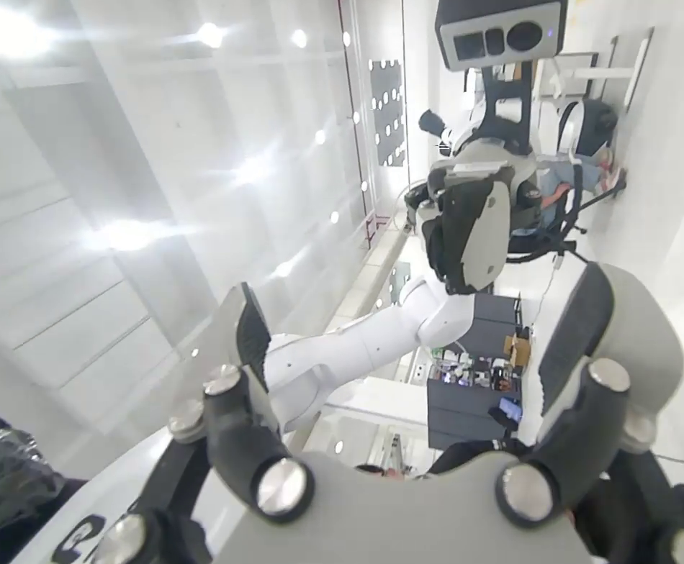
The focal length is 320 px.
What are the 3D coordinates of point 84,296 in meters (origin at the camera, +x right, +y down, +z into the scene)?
(-2.742, 0.124, 4.256)

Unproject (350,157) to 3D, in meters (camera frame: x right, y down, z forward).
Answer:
(0.256, -2.848, 7.255)

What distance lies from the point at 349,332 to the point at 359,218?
297.29 inches

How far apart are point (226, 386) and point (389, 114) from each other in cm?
801.8

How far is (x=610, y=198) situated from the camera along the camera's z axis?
1971 mm

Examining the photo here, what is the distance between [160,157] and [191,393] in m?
5.10

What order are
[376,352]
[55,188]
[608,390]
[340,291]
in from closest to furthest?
[608,390] → [376,352] → [55,188] → [340,291]

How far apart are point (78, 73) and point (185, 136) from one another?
1.06 meters

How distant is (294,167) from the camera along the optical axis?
6072 millimetres

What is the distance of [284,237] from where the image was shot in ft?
20.08

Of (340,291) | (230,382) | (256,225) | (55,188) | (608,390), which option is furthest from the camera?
(340,291)

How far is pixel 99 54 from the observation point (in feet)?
12.75

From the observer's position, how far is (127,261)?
177.30 inches

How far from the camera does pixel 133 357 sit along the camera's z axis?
4.73 m

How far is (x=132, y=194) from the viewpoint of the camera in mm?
4416

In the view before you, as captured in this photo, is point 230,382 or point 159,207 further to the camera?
point 159,207

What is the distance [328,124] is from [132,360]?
16.775 feet

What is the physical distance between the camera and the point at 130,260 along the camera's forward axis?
14.882 ft

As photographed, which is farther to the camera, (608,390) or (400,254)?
(400,254)

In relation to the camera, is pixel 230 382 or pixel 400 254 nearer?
pixel 230 382

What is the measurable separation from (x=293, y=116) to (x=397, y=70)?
8.729 ft

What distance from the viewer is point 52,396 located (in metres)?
4.20

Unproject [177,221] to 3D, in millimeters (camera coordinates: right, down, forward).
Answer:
(-2095, -836, 4769)
